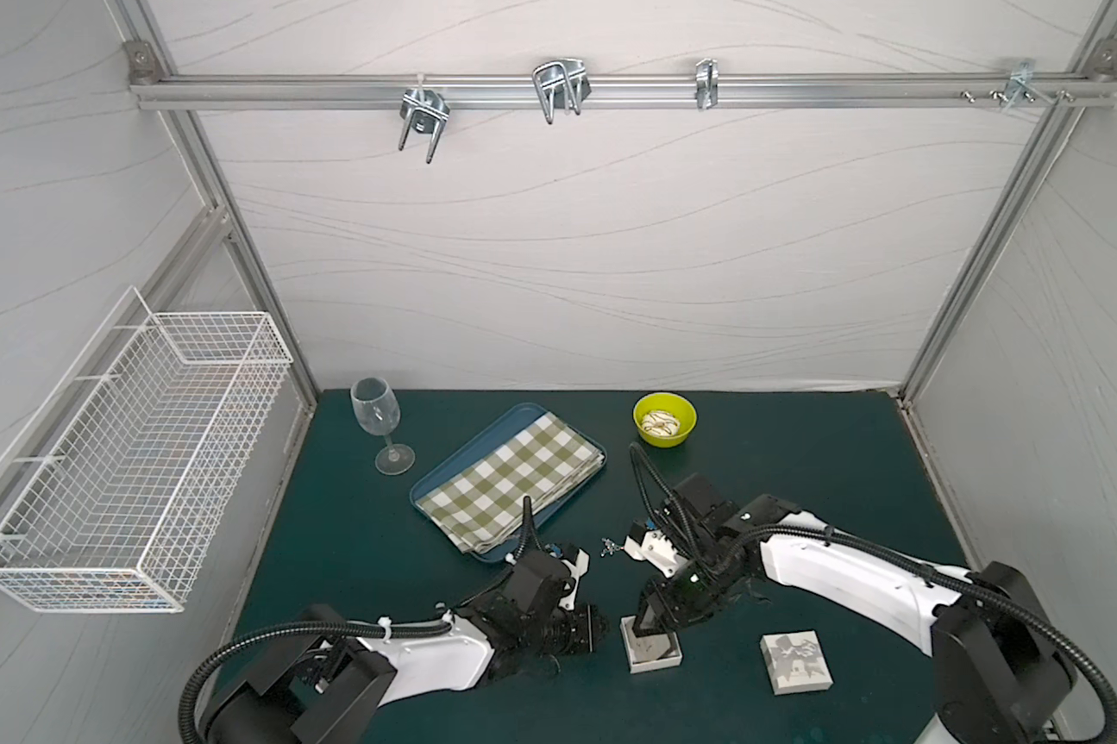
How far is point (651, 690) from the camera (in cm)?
87.8
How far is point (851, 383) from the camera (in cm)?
126.5
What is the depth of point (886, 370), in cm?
123.6
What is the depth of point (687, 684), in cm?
88.5
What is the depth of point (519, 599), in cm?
71.7
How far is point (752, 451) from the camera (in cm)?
118.0
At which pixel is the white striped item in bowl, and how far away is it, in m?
(660, 422), 1.154 m
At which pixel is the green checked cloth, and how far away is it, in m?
(479, 509), 1.059 m
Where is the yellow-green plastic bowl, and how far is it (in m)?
(683, 409), 1.165 m
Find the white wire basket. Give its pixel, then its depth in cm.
(118, 491), 70.0 cm
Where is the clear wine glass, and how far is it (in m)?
(374, 404), 0.997 m
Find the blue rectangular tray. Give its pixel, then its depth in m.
(478, 451), 1.141 m
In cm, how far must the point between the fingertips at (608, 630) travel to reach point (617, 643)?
3.1
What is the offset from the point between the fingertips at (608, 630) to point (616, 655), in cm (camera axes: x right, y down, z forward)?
1.1, 3.9, 1.0
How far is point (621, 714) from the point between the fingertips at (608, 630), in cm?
11.1
